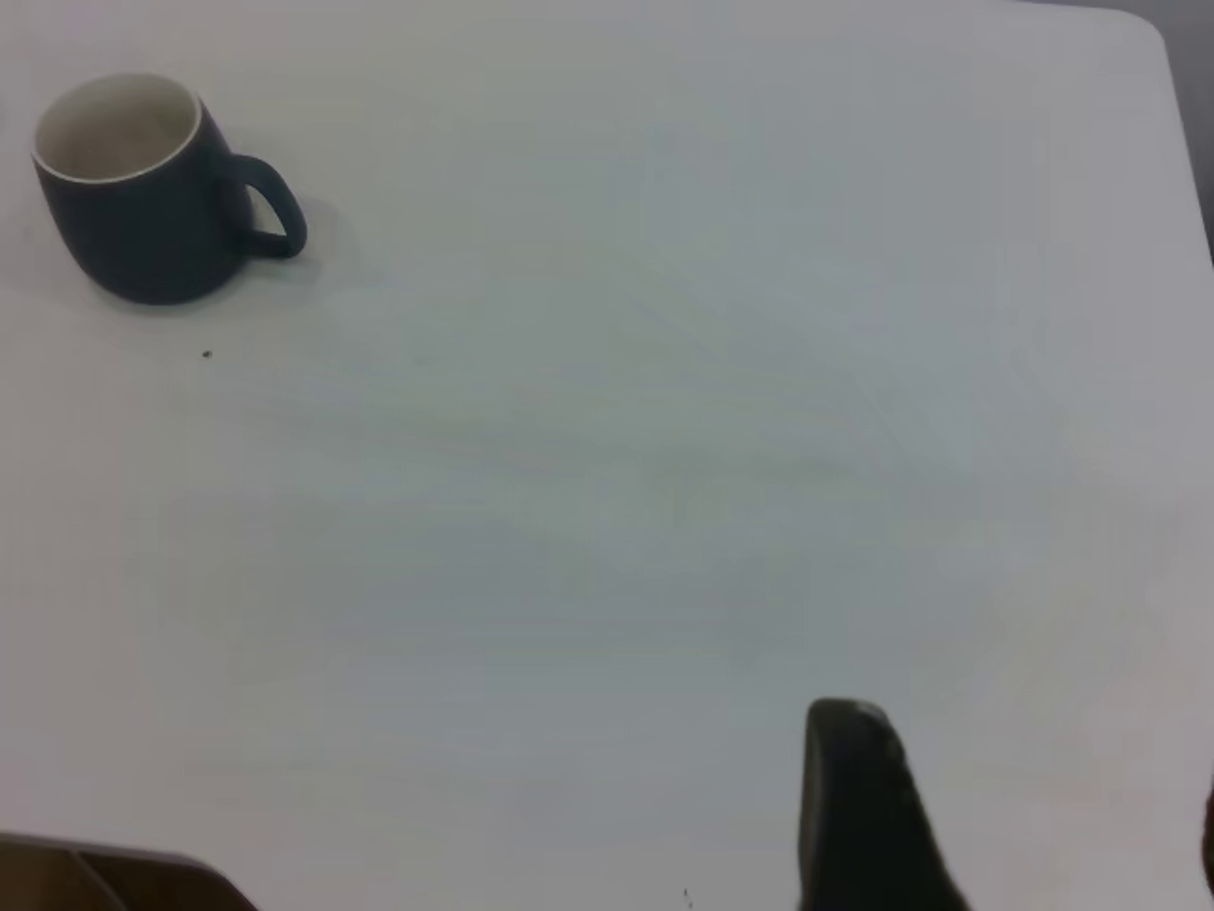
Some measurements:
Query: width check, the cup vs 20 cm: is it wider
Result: no
